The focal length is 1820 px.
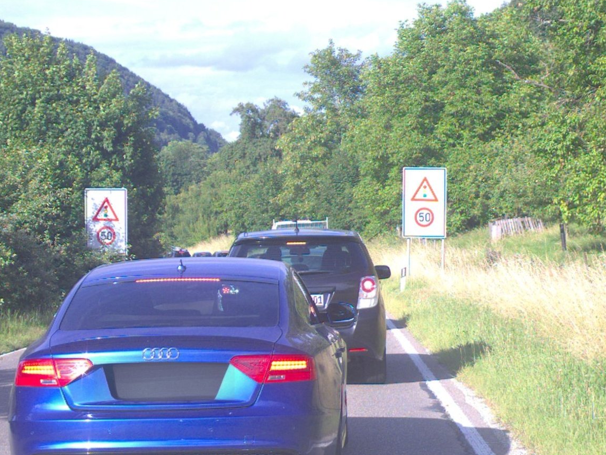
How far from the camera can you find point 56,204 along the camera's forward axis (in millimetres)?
51889

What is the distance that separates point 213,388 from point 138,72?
52.8 metres

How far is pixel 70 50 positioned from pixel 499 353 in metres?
43.7

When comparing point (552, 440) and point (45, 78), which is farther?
point (45, 78)

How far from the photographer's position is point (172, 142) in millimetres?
62414

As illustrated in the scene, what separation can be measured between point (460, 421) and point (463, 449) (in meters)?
2.16

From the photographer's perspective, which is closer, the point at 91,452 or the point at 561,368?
the point at 91,452

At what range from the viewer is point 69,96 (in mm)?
60260

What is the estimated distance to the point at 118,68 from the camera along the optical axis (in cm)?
6183

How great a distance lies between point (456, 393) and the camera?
1745 centimetres

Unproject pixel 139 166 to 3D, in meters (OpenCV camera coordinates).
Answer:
(-5.49, -2.03, 61.13)

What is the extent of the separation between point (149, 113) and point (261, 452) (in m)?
52.5

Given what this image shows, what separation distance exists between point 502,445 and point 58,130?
157ft

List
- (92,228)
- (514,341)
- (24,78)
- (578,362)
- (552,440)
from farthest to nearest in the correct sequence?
(24,78) > (92,228) > (514,341) > (578,362) > (552,440)

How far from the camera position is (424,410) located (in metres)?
15.7

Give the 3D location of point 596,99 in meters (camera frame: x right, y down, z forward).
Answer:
(5.05, -2.18, 31.13)

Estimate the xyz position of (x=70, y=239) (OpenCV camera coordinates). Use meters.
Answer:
(-6.52, 0.33, 51.09)

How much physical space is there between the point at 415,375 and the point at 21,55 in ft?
144

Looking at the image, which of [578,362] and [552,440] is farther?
[578,362]

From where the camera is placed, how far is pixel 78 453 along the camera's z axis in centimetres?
912

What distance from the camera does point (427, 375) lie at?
20.0m

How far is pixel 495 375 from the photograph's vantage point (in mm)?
18534

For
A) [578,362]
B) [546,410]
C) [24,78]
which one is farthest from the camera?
[24,78]
